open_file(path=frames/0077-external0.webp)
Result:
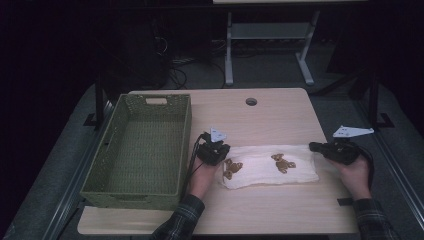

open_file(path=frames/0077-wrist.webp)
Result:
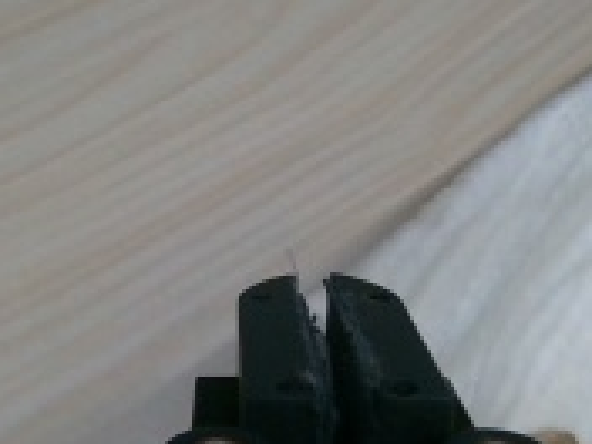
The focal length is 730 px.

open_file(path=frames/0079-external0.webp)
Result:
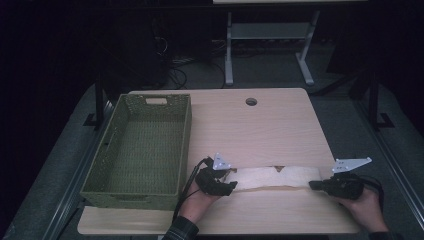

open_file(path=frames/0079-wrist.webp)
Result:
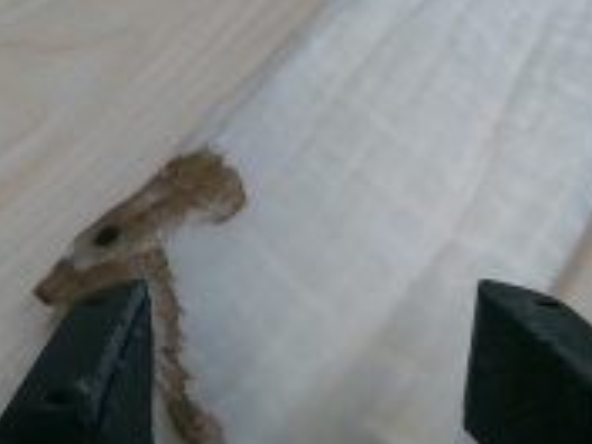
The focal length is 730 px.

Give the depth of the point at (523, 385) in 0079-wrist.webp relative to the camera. approx. 0.086m
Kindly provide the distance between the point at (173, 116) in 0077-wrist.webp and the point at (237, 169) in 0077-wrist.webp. approx. 0.027m
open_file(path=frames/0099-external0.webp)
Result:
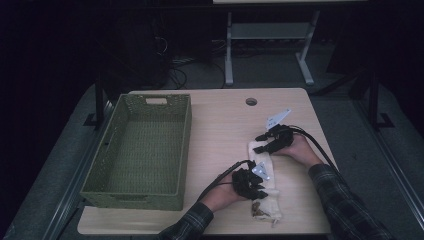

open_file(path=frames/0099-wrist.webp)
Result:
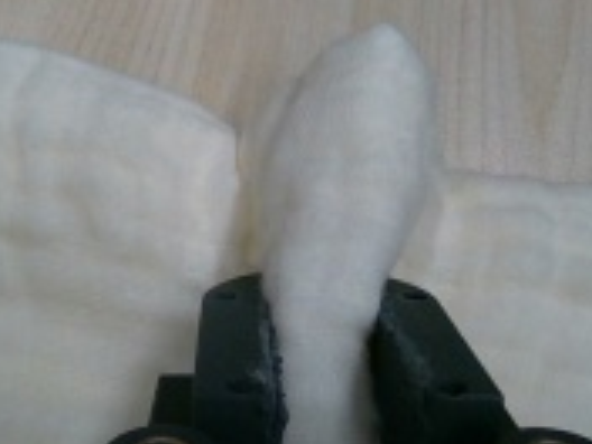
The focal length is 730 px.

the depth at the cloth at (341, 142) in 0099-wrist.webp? approx. 0.115m
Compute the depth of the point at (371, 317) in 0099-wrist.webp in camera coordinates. approx. 0.096m
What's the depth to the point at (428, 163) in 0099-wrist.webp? approx. 0.121m
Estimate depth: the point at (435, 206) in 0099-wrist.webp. approx. 0.117m
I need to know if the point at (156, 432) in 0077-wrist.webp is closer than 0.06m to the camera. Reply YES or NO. NO
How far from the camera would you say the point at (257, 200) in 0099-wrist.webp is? approx. 0.112m
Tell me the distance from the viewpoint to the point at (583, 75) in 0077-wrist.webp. approx. 0.235m
